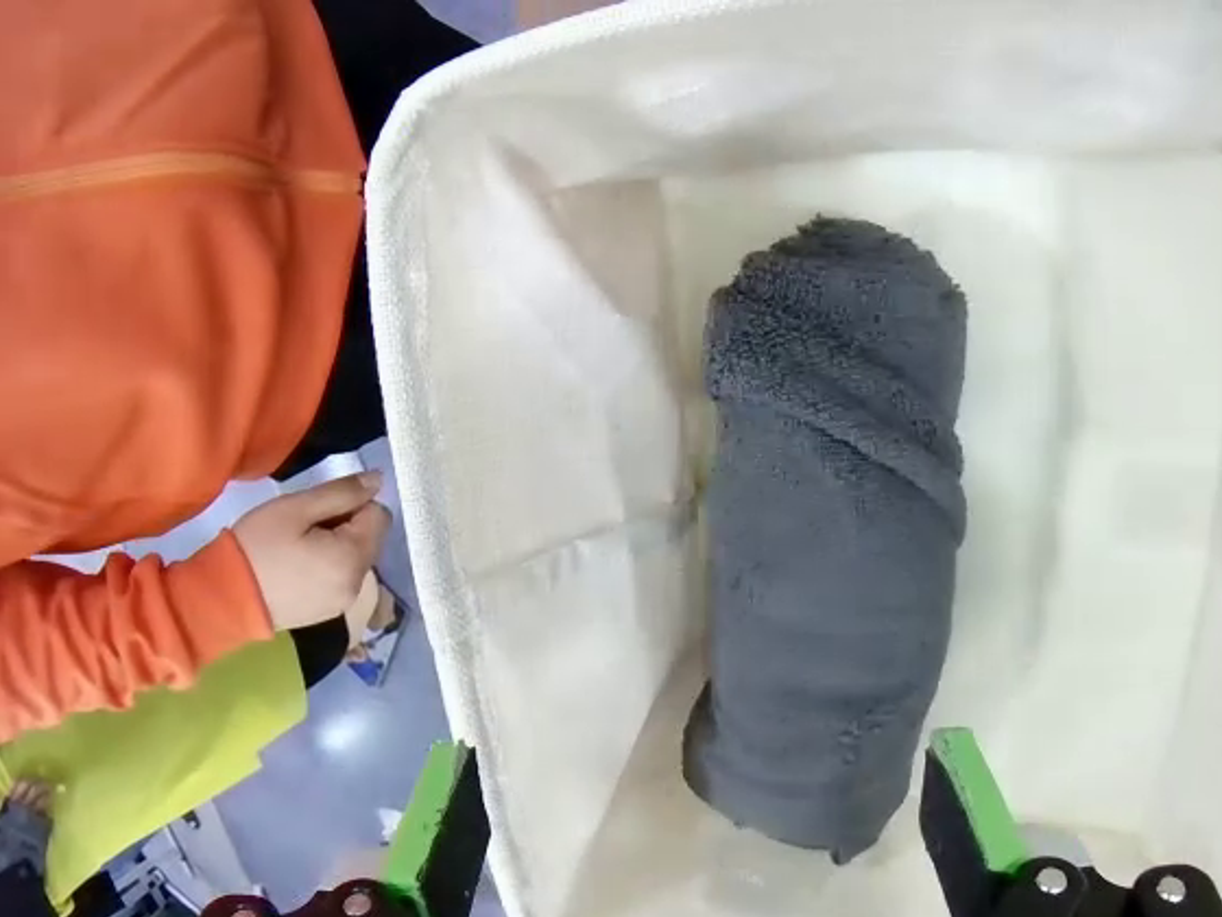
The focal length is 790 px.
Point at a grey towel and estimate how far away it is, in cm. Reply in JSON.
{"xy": [836, 546], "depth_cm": 20.4}
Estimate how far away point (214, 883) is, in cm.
265.4
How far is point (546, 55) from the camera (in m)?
0.137
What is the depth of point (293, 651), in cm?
130.6
